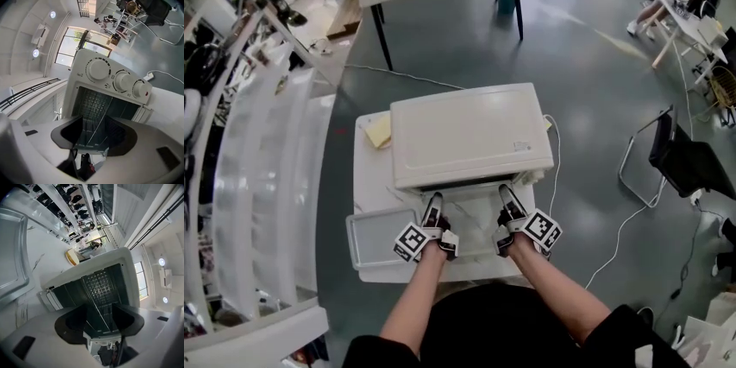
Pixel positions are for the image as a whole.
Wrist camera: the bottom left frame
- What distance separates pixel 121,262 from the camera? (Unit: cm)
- Depth: 9.7cm.
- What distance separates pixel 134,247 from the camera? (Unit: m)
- That's 3.559m.
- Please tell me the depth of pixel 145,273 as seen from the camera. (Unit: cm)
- The camera is 352.0cm from pixel 145,273.
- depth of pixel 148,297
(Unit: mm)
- Depth: 3282mm.
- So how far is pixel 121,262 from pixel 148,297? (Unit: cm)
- That's roughly 644.4cm.
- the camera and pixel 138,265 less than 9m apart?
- yes
